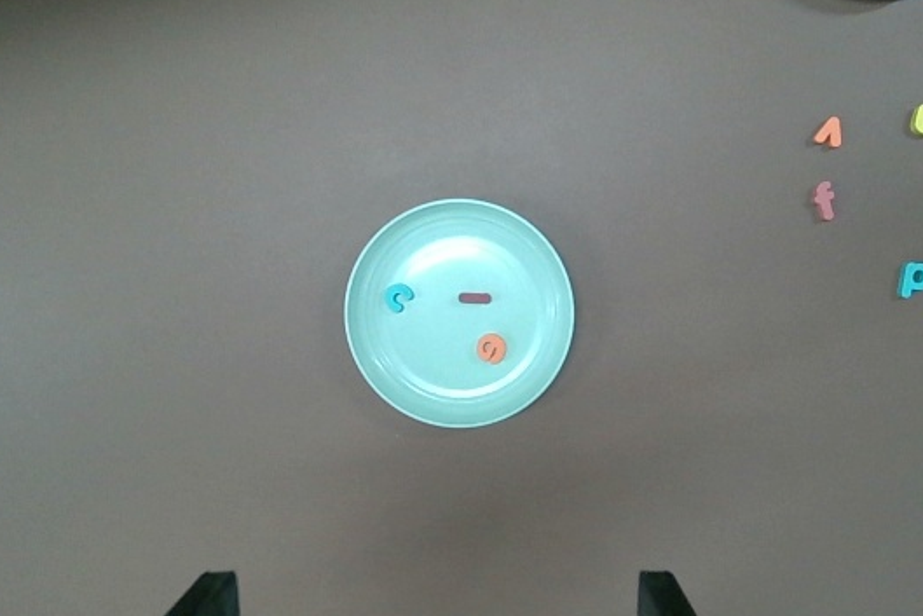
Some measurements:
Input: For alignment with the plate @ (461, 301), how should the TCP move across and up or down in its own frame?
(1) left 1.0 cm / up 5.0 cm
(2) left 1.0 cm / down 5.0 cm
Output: (1) left 1.0 cm / up 5.0 cm
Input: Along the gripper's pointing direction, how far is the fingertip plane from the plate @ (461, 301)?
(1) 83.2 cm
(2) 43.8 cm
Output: (2) 43.8 cm
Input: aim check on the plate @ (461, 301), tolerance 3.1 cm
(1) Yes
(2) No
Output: (2) No
